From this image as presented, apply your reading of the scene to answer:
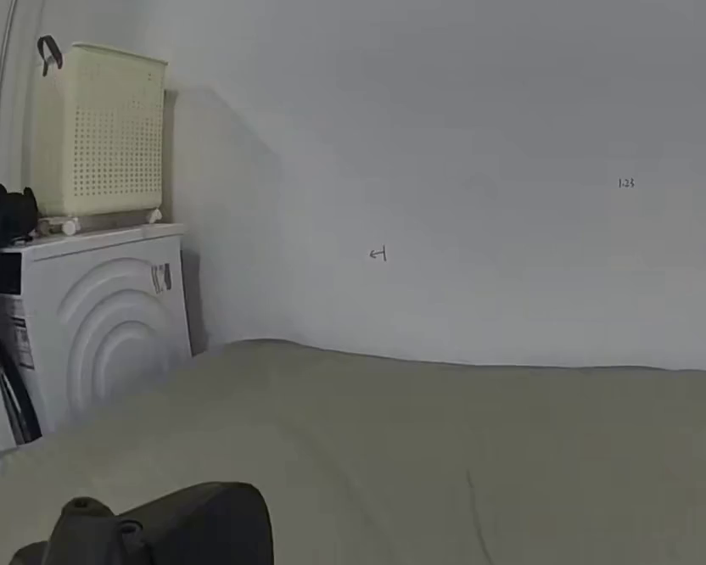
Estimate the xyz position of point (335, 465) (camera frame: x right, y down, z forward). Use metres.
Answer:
(-0.040, 0.280, 0.730)

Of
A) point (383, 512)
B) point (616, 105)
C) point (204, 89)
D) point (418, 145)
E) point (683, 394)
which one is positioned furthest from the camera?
point (204, 89)

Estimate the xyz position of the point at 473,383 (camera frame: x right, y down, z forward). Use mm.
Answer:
(257, 225, 1027)

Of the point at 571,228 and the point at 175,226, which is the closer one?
the point at 571,228

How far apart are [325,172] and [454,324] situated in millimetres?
539

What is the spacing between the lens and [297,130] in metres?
1.337

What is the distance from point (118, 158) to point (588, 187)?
128.7 centimetres

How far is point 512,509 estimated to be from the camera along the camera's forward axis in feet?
1.863

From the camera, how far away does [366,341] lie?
134.4 cm

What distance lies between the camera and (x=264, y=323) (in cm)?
147.5

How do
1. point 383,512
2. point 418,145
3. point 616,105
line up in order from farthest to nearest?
point 418,145, point 616,105, point 383,512

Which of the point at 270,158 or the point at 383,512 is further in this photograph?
the point at 270,158

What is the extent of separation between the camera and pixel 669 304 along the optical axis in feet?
3.298

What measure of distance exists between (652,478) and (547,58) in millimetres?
981

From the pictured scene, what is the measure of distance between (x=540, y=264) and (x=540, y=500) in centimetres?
68.6

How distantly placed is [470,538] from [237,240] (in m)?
1.148

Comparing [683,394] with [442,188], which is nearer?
[683,394]

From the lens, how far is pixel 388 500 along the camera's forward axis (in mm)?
624

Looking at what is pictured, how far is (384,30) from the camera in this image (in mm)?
1190

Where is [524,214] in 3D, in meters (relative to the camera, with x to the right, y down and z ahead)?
(0.415, -0.170, 1.121)

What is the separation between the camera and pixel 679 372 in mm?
937

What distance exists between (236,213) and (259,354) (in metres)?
0.434

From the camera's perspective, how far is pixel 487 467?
677 mm
